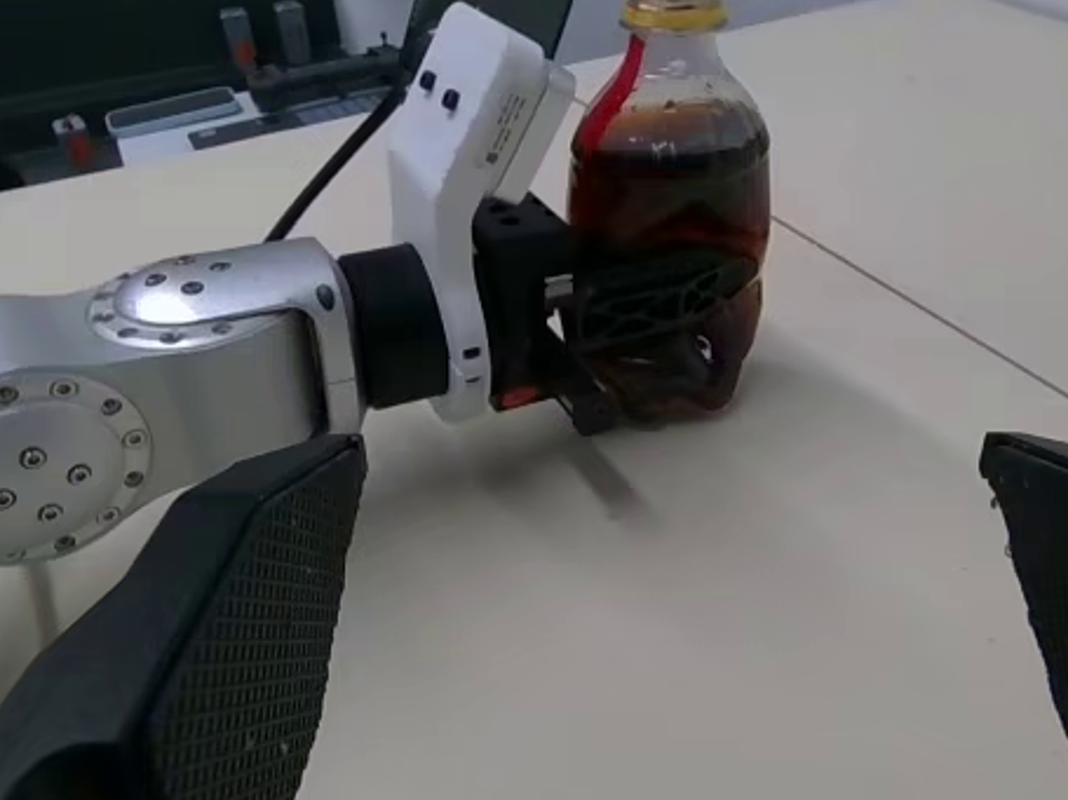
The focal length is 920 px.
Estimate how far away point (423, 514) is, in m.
0.33
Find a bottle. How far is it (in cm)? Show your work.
Position in the image: (667, 245)
Opposite edges: (569, 192), (768, 192)
Apparent size = 768 - 569 = 199 px
Real size ≈ 6.9 cm
Distance = focal length * real size / apparent size = 920 * 6.9 / 199 = 31.9 cm
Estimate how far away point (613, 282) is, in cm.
29.8
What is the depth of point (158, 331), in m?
0.24
